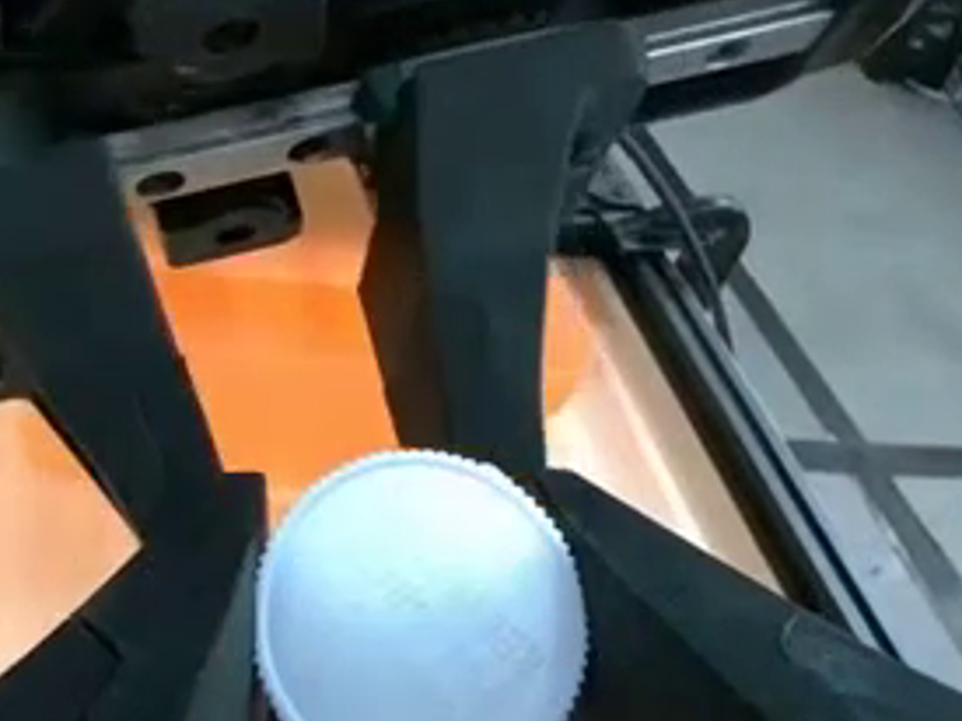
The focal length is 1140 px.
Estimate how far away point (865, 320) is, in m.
2.167
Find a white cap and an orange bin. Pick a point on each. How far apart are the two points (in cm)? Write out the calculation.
White cap: pixel (418, 579), depth ~ 8.3 cm
Orange bin: pixel (264, 309), depth ~ 34.3 cm
Offset across the image ~ 3.4 cm
Depth offset = 34.3 - 8.3 = 26.0 cm
Straight-line distance = sqrt(offset across the image**2 + depth offset**2) = sqrt(3.4**2 + 26.0**2) = 26.2 cm
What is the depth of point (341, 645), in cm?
8.1
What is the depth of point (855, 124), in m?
2.864
